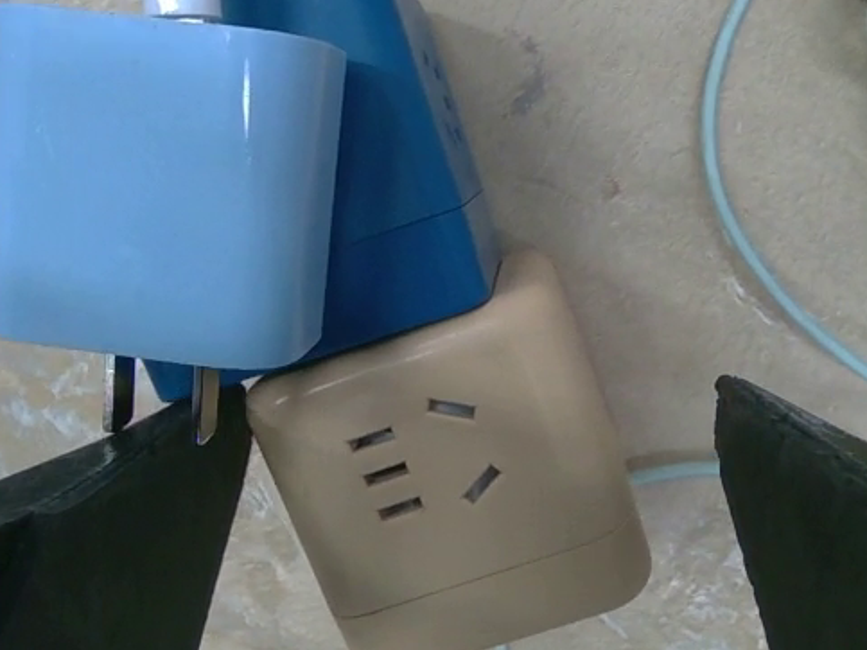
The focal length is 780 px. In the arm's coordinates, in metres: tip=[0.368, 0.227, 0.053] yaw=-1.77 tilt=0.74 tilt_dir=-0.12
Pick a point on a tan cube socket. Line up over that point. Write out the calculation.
Tan cube socket: pixel (451, 516)
Where the gripper would land: (480, 403)
Gap right in the picture ≈ -0.003 m
Gap up in the picture ≈ -0.013 m
Picture right, in the arm's axes = (cos(yaw), sin(yaw)) = (cos(-1.77), sin(-1.77)) = (-0.198, -0.980)
Picture up, in the arm's axes = (-sin(yaw), cos(yaw)) = (0.980, -0.198)
Move = gap right × picture right + gap up × picture up = -0.003 × (-0.198, -0.980) + (-0.013) × (0.980, -0.198) = (-0.012, 0.006) m
New position = tip + move = (0.368, 0.227) + (-0.012, 0.006) = (0.356, 0.233) m
Distance to move = √((-0.012)² + 0.006²) = 0.013 m
Lined up already (within 0.02 m)? 0.013 < 0.02, so yes
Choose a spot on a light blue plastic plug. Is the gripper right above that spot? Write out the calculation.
Light blue plastic plug: pixel (164, 193)
Where the gripper would land: (480, 403)
Gap right in the picture ≈ -0.032 m
Gap up in the picture ≈ 0.039 m
Picture right, in the arm's axes = (cos(yaw), sin(yaw)) = (cos(-1.77), sin(-1.77)) = (-0.198, -0.980)
Picture up, in the arm's axes = (-sin(yaw), cos(yaw)) = (0.980, -0.198)
Move = gap right × picture right + gap up × picture up = -0.032 × (-0.198, -0.980) + 0.039 × (0.980, -0.198) = (0.045, 0.024) m
New position = tip + move = (0.368, 0.227) + (0.045, 0.024) = (0.413, 0.251) m
Distance to move = √(0.045² + 0.024²) = 0.051 m
Lined up (within 0.02 m)? 0.051 ≥ 0.02, so no
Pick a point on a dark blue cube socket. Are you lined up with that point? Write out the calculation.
Dark blue cube socket: pixel (406, 166)
Where the gripper would land: (480, 403)
Gap right in the picture ≈ -0.008 m
Gap up in the picture ≈ 0.043 m
Picture right, in the arm's axes = (cos(yaw), sin(yaw)) = (cos(-1.77), sin(-1.77)) = (-0.198, -0.980)
Picture up, in the arm's axes = (-sin(yaw), cos(yaw)) = (0.980, -0.198)
Move = gap right × picture right + gap up × picture up = -0.008 × (-0.198, -0.980) + 0.043 × (0.980, -0.198) = (0.044, -0.001) m
New position = tip + move = (0.368, 0.227) + (0.044, -0.001) = (0.412, 0.226) m
Distance to move = √(0.044² + (-0.001)²) = 0.044 m
Lined up (within 0.02 m)? 0.044 ≥ 0.02, so no
